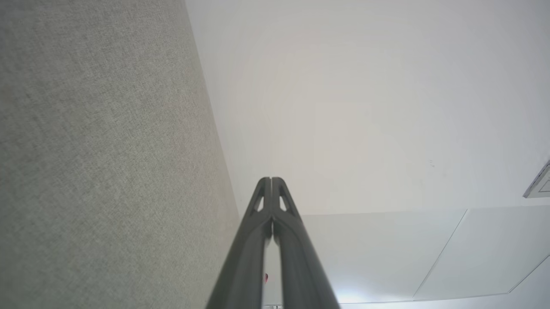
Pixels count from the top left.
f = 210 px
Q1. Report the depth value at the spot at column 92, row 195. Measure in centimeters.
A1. 14

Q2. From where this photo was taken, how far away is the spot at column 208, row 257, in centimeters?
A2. 31

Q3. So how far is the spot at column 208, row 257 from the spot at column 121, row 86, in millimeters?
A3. 254

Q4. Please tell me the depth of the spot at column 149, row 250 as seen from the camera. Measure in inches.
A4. 7

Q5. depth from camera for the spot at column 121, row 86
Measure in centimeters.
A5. 17

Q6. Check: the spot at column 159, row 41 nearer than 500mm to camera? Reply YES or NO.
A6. YES

